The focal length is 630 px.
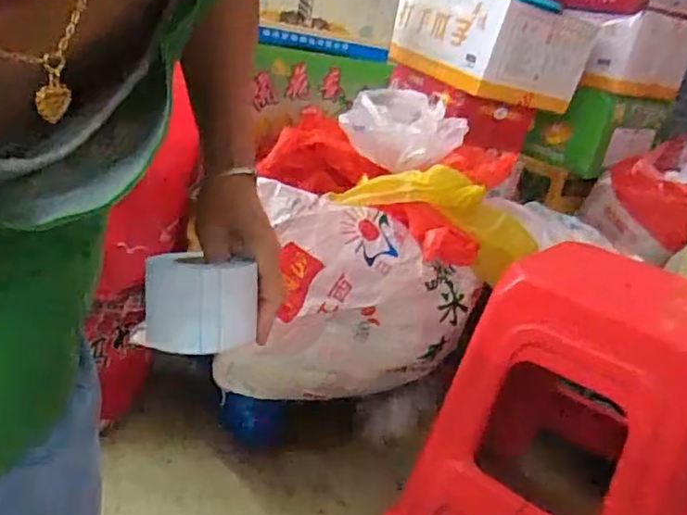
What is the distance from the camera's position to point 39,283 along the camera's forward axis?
499 mm

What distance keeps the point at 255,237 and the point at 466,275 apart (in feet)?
2.036

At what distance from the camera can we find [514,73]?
1270 millimetres

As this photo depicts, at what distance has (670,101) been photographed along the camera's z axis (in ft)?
5.321

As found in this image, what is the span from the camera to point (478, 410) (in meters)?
0.871

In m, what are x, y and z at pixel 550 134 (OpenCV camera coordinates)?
(0.543, -0.323, 1.641)

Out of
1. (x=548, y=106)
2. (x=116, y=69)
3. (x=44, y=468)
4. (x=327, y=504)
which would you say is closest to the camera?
(x=116, y=69)

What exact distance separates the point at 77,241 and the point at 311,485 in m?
0.747

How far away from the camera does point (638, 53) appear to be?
4.718 ft

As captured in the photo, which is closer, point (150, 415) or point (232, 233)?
point (232, 233)

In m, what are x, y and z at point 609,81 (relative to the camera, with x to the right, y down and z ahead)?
(0.639, -0.422, 1.498)

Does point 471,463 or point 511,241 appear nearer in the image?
point 471,463

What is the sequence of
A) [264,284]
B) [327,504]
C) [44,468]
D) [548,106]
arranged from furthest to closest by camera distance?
[548,106], [327,504], [44,468], [264,284]

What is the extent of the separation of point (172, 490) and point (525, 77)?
103.2cm

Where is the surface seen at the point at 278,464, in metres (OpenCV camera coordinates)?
(-0.118, 0.377, 1.141)

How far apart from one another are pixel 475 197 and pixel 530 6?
0.472 m

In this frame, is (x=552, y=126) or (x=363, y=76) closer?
(x=363, y=76)

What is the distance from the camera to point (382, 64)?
3.973 ft

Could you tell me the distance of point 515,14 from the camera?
1.211 metres

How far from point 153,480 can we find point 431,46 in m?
1.014

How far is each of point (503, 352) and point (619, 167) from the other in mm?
881

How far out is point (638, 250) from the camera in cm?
143.7

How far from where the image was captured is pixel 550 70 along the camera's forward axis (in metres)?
1.310
